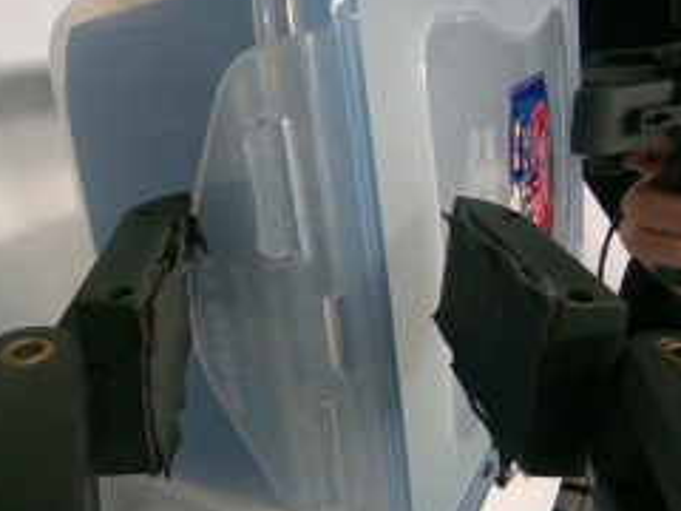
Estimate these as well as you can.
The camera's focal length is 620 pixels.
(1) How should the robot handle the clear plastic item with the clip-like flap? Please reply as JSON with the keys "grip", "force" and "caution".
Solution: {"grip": "hold it by a firm edge or side wall, with one jaw on each side", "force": "gentle to moderate", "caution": "avoid bending or pulling on the flap, and watch for the smooth plastic slipping"}
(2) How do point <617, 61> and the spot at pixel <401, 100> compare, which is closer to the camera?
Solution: Going with the spot at pixel <401, 100>.
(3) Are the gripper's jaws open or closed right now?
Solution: They are open.
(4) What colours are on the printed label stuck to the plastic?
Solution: The label is mainly blue and red, with some white.
